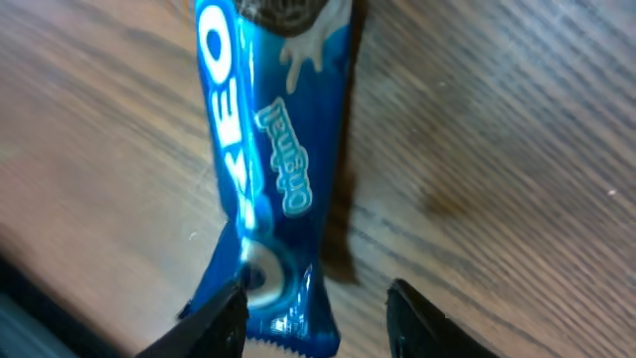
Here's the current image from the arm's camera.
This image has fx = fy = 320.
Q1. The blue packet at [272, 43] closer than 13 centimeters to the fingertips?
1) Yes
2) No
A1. 1

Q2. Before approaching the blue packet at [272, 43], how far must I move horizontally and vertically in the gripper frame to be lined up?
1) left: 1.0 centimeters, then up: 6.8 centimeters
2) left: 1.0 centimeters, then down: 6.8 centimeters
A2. 1

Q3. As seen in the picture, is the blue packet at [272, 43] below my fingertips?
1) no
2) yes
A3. 1

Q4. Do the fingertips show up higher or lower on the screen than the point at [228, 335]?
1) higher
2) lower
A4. 1

